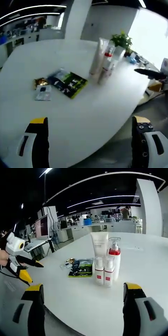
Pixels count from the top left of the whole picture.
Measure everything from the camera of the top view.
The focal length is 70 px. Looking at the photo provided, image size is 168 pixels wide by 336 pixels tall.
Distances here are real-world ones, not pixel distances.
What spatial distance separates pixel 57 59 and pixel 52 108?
12.76 inches

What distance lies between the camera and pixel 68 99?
237 mm

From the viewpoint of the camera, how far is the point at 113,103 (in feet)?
0.858

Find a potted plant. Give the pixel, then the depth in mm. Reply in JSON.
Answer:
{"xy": [121, 41], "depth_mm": 800}

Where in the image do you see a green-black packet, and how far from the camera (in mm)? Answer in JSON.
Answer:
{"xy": [70, 83], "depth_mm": 289}

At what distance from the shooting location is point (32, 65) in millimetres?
325

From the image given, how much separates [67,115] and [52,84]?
0.434ft

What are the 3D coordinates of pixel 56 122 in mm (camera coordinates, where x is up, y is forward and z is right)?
(-103, 171, -76)

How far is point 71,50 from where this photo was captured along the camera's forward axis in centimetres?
59.2

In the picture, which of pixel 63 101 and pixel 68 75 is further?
pixel 68 75

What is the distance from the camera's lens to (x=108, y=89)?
1.035 ft

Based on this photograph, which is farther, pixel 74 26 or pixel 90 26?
pixel 90 26

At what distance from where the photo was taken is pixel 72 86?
0.281m

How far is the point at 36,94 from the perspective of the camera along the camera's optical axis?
21.7 cm

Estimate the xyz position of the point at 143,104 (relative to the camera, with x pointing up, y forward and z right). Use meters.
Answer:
(-0.094, 0.249, 0.275)

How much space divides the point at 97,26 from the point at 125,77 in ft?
9.859

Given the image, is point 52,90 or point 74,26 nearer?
point 52,90

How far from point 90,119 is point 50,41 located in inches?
36.55

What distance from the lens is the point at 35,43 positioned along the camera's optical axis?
63.7 cm
